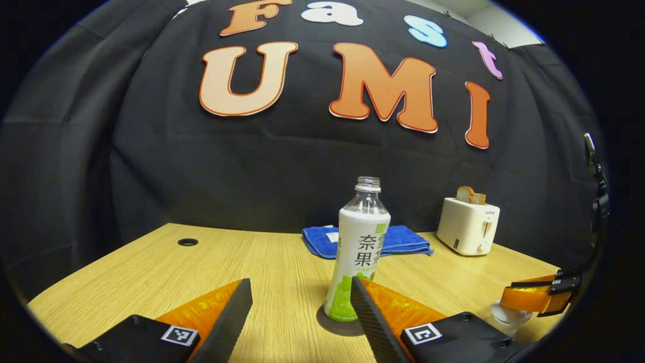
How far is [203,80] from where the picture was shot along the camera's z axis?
0.526 metres

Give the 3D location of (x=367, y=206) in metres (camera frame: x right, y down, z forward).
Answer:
(0.050, 0.031, 0.224)

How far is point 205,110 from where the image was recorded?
1.790ft

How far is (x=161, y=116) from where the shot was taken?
530 millimetres

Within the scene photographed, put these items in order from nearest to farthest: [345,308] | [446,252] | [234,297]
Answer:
1. [234,297]
2. [345,308]
3. [446,252]

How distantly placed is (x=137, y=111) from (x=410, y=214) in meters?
1.099

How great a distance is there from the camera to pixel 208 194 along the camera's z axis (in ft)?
1.867

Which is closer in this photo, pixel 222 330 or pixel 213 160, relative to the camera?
pixel 222 330

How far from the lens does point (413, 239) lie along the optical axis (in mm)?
530

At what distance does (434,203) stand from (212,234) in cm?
75.8

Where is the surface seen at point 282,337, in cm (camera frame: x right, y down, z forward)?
(-4.3, 22.4, 18.8)

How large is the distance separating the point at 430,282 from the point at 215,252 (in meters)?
0.492

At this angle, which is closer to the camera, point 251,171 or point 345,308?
point 345,308

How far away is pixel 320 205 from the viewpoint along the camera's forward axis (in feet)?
2.056

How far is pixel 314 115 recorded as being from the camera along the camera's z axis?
0.588 m

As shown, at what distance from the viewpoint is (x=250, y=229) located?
599 mm

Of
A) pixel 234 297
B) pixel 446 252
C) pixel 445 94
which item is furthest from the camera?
pixel 445 94

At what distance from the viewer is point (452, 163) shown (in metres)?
0.670

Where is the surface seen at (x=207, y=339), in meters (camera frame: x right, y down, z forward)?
(-0.050, 0.081, 0.056)

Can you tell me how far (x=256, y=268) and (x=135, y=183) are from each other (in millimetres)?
608

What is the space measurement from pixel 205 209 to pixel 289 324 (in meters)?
0.500

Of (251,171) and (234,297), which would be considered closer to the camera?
(234,297)

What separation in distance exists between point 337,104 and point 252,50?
0.362 meters
